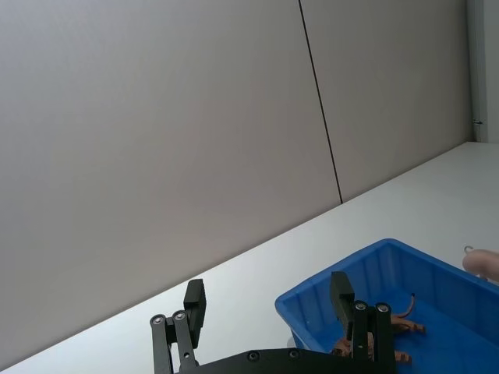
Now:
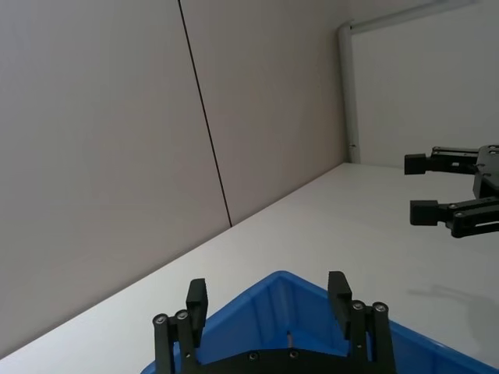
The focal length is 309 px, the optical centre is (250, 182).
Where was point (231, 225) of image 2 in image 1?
[341, 202]
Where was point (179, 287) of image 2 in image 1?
[297, 249]
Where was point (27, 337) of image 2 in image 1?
[190, 272]
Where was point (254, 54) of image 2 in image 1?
[368, 38]
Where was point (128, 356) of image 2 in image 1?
[260, 294]
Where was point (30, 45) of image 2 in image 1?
[192, 59]
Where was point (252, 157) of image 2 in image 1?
[364, 137]
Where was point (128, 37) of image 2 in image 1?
[257, 41]
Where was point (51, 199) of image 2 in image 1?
[204, 173]
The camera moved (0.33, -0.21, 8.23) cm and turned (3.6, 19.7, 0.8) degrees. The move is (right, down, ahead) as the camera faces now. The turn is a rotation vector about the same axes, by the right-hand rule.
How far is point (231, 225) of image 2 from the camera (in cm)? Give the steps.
In image 1: (341, 202)
Lens distortion: small
Corrected for the turn = (341, 202) rotated by (-3.6, -19.7, -0.8) degrees = (233, 220)
Shift in y = 220 - 225 = -5 px, too small to triangulate
Estimated depth ≈ 63.3 cm
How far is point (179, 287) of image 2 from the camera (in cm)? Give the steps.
In image 1: (297, 249)
Lens distortion: small
Corrected for the turn = (297, 249) rotated by (-3.6, -19.7, -0.8) degrees = (191, 270)
Shift in y = 270 - 287 = -17 px
Pixels from centre = 270 - 182 = 88 px
Depth = (focal length · move down - pixels from centre · move ahead) / shift = (309 · (-0.21) - 88 · 8.23) / (-17) = (-64.89 - 724.24) / (-17) = -789.13 / (-17) = 46.4 cm
